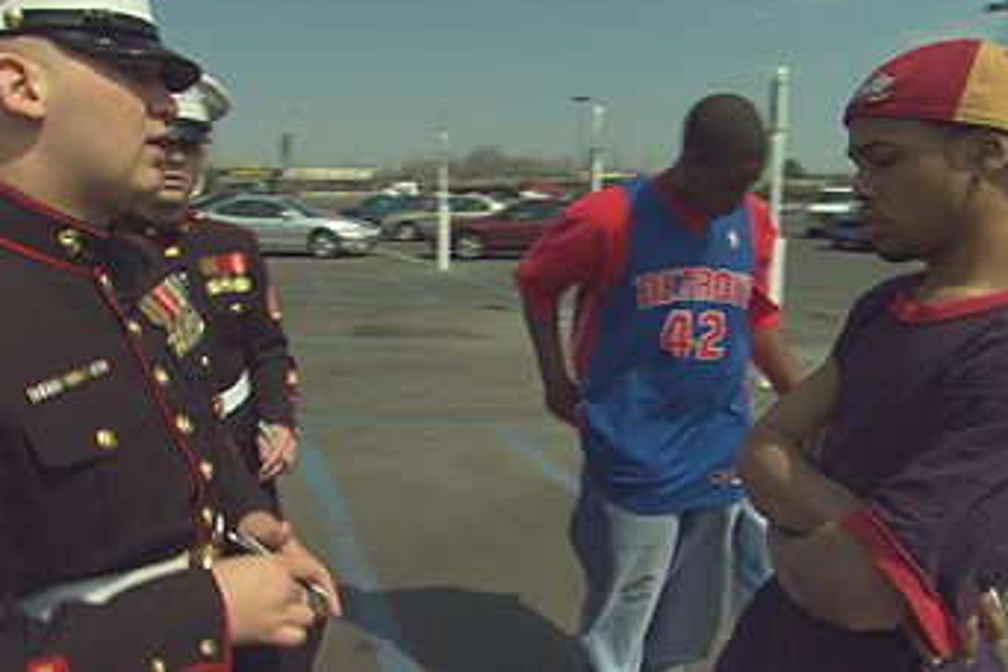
Between the red and yellow baseball cap at (977, 101) and the blue detroit pistons jersey, which is further from where the shot was taken?

the blue detroit pistons jersey

Compare the depth of the spot at pixel (593, 249) and the spot at pixel (965, 166); which is closer to the camera?

the spot at pixel (965, 166)

What's the camera's distance to the spot at pixel (28, 116) (metres)?

1.17 metres

I'd like to know the distance between the red and yellow baseball cap at (977, 101) and the blue detroit pistons jersey at (670, 361). In metres, please.

0.83 metres

Range to the spot at pixel (658, 561) (metres)?

1.95 metres

Find the distance between the spot at pixel (658, 561) and the spot at pixel (593, 249). In metres, please.

0.56 metres

